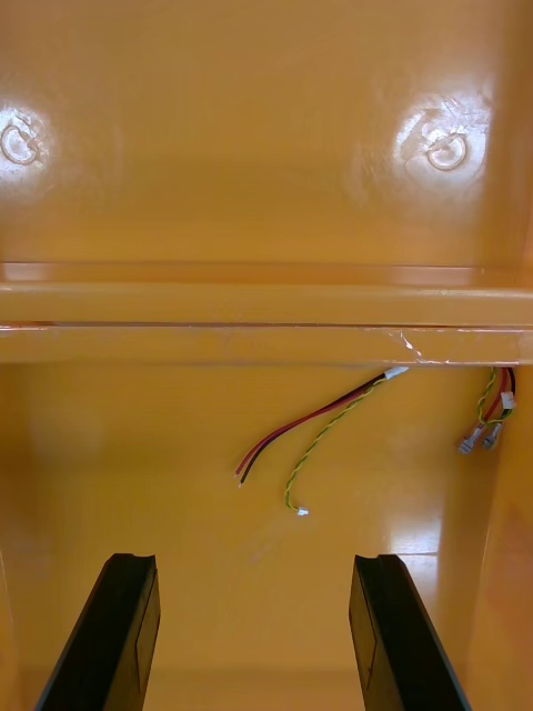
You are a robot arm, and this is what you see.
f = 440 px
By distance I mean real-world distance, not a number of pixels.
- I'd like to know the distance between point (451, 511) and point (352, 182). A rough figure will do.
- about 199 mm
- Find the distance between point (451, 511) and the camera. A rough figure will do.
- about 264 mm
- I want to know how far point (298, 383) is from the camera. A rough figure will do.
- about 242 mm
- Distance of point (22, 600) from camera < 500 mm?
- yes
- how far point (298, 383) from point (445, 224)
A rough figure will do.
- about 112 mm
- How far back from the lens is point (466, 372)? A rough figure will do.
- about 242 mm
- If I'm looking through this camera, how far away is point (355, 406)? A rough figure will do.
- about 246 mm
